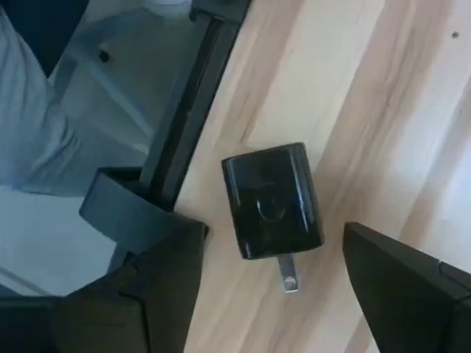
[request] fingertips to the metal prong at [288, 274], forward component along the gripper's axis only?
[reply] 10 millimeters
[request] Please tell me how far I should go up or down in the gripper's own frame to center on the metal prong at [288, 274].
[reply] down: 24 millimeters
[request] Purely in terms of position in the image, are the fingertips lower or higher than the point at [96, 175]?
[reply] lower
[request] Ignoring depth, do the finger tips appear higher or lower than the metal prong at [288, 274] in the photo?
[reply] higher
